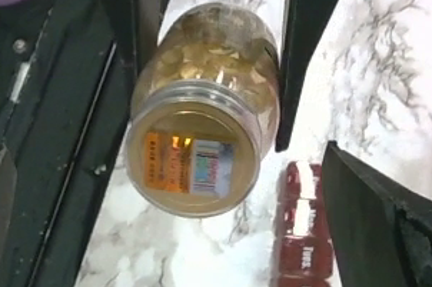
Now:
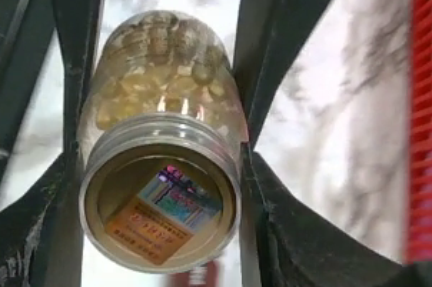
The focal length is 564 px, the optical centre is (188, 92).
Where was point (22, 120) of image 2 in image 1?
[122, 136]
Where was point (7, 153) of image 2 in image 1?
[109, 169]
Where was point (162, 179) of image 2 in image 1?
moved
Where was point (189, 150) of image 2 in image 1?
moved
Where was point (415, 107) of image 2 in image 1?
out of view
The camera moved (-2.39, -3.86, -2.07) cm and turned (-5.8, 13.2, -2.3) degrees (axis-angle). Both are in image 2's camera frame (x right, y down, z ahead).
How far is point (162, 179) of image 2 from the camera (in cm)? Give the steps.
Match in image 1: it moved, so can't triangulate
Estimated depth ≈ 12.9 cm
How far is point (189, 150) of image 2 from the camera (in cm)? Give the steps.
Match in image 1: it moved, so can't triangulate
Estimated depth ≈ 13.0 cm
